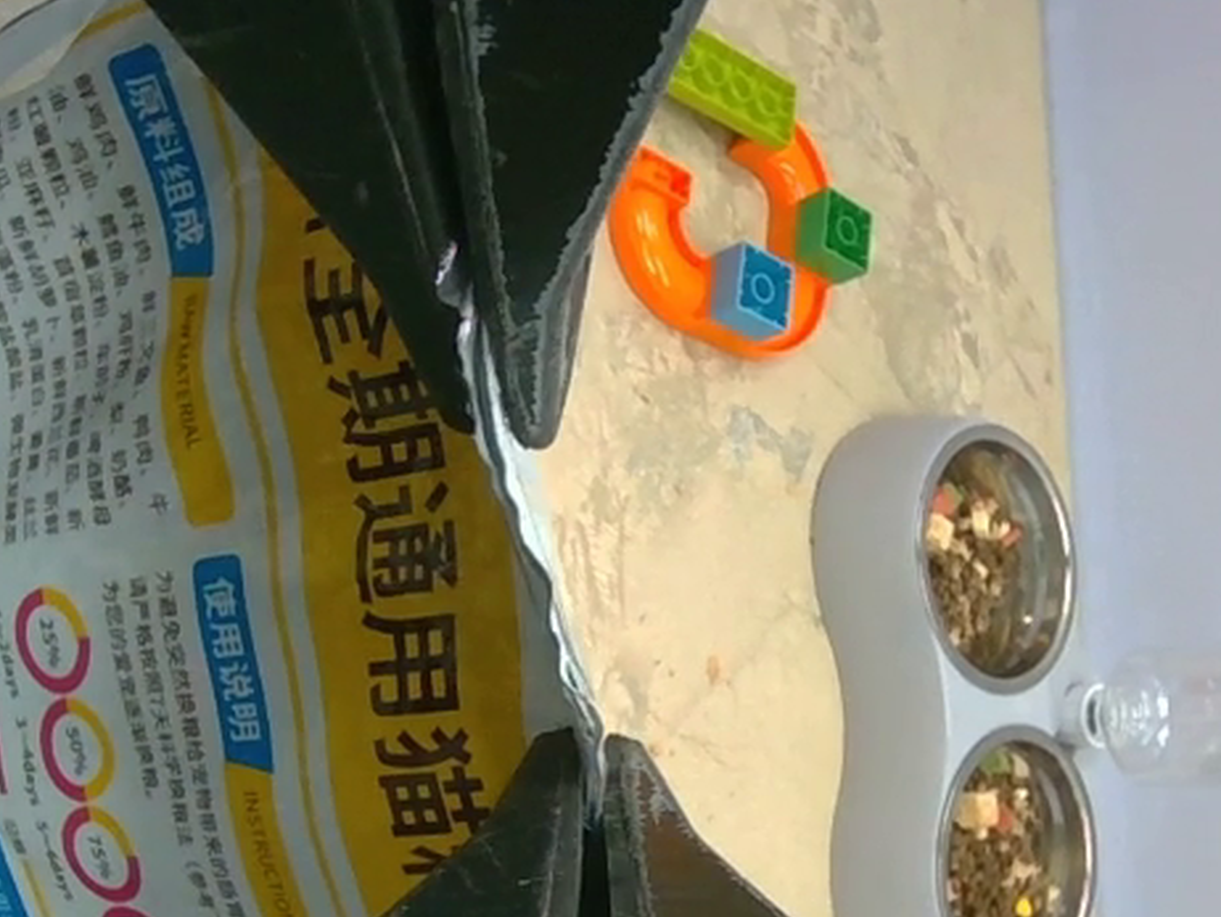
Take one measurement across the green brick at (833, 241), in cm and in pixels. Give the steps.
Physical size ≈ 4.1 cm
Edges: (833, 191), (833, 281)
Size in the image = 281 - 191 = 90 px
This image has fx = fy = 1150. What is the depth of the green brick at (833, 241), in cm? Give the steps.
Depth = focal length × physical size / size in the image = 1150 × 4.1 / 90 = 52.4 cm
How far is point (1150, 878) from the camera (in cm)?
68.7
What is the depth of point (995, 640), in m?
0.602
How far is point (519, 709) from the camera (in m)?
0.155
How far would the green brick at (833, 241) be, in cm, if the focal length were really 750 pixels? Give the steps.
Depth = focal length × physical size / size in the image = 750 × 4.1 / 90 = 34.2 cm
